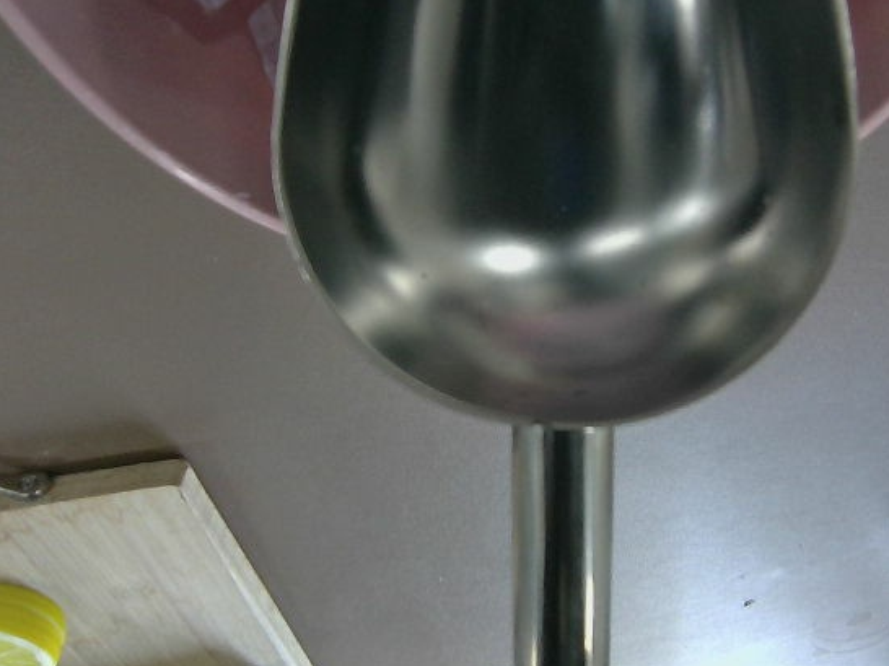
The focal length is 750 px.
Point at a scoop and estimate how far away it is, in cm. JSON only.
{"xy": [565, 134], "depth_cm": 11.3}
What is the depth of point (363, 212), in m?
0.120
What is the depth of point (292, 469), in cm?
35.0
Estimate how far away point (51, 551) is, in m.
0.344
